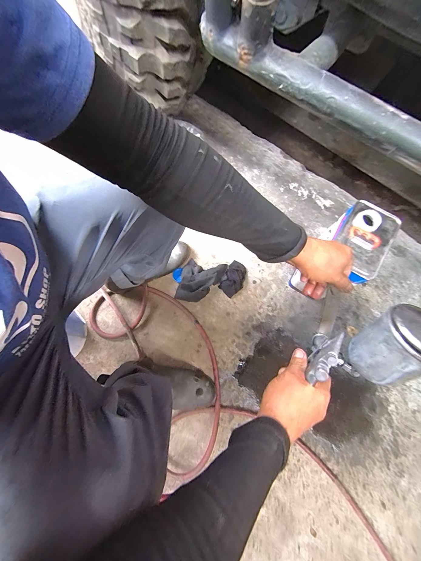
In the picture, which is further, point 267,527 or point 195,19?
point 267,527

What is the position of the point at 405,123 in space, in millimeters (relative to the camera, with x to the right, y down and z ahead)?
(274, -220, 318)

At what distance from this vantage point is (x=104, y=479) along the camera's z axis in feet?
0.629

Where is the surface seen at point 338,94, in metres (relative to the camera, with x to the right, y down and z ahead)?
(0.188, -0.274, 0.335)

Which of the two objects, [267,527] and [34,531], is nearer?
[34,531]

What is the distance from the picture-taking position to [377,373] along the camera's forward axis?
0.284m

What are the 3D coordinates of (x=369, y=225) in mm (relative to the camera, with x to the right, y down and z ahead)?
(340, -117, 485)

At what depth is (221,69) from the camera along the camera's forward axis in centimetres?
84.2

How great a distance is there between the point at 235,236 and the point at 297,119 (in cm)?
76.9

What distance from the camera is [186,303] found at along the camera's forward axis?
0.678 m

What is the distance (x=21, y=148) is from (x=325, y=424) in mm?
794

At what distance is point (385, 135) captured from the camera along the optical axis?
327 mm

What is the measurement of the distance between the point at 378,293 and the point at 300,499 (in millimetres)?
585

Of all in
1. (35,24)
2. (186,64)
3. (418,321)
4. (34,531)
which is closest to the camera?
(35,24)

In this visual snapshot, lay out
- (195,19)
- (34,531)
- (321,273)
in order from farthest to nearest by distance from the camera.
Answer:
(195,19) > (321,273) > (34,531)

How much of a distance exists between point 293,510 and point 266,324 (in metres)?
0.433

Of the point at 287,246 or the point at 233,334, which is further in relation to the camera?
the point at 233,334

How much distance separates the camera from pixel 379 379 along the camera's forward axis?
0.286 metres

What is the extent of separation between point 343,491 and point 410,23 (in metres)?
0.878

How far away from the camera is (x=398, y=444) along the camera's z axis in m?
0.572

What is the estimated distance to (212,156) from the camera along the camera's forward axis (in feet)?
0.822

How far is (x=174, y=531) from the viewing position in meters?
0.167

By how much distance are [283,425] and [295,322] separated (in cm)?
44.9
